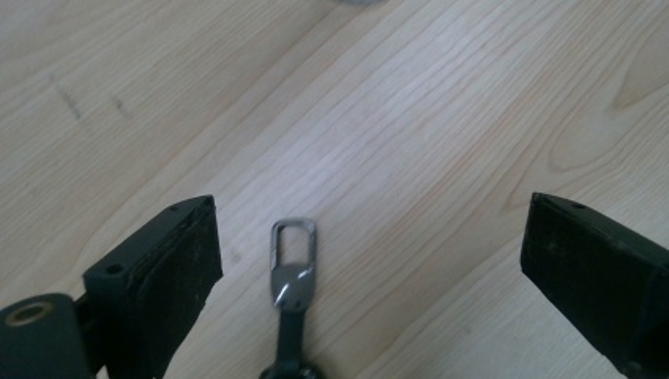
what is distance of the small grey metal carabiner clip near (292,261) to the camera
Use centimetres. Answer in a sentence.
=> From the lens, the small grey metal carabiner clip near (292,261) is about 17 cm away.
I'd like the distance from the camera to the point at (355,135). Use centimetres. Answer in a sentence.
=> The distance from the camera to the point at (355,135) is 17 cm.
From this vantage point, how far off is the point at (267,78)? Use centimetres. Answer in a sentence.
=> From the viewpoint of this photo, the point at (267,78) is 18 cm away.
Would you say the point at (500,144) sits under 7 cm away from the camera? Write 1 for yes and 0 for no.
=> 0
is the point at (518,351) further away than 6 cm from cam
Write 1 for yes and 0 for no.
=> 1
